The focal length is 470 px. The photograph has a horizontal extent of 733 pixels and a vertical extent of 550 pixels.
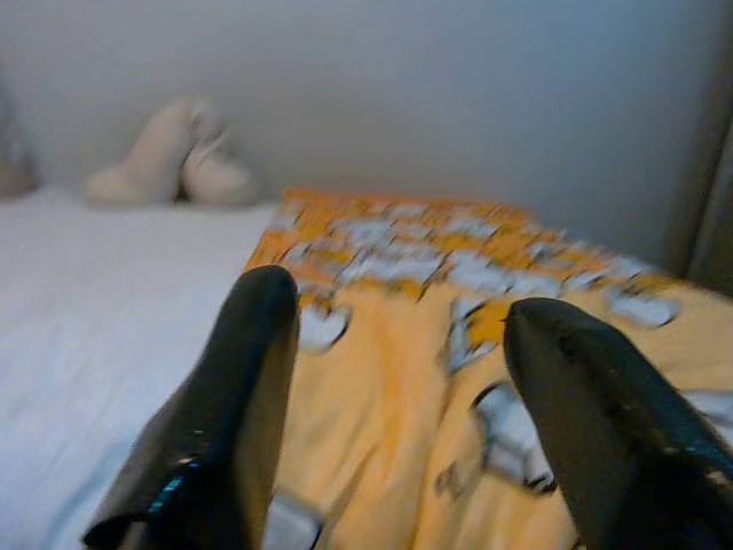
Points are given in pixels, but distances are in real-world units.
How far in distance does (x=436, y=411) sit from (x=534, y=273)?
513mm

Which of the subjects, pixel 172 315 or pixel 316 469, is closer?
pixel 316 469

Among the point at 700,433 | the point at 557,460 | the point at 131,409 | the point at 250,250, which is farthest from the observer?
the point at 250,250

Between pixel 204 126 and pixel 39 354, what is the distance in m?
0.96

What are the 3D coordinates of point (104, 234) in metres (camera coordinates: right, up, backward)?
(-0.558, 0.083, -1.002)

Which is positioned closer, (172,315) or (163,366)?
(163,366)

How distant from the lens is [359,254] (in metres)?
0.89

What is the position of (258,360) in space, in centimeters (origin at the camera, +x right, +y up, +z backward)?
(-1.6, -1.3, -7.1)

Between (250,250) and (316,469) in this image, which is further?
(250,250)

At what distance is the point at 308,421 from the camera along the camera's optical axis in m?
0.39

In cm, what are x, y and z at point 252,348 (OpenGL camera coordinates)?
(-1.7, -1.2, -7.3)

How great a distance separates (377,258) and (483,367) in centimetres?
44.4

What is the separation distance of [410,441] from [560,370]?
301mm

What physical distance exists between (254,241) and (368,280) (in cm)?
34.7

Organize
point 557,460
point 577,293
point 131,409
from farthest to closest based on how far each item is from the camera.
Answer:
point 577,293 → point 131,409 → point 557,460

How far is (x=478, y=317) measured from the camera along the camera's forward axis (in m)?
0.57

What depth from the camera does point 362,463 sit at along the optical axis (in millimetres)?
354

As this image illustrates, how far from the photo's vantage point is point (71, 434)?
398 millimetres

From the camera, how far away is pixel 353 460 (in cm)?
35.8

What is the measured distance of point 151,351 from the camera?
1.726 feet

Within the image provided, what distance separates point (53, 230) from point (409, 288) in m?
0.80

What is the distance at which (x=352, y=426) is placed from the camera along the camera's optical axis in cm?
38.6

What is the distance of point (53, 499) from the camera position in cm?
35.3
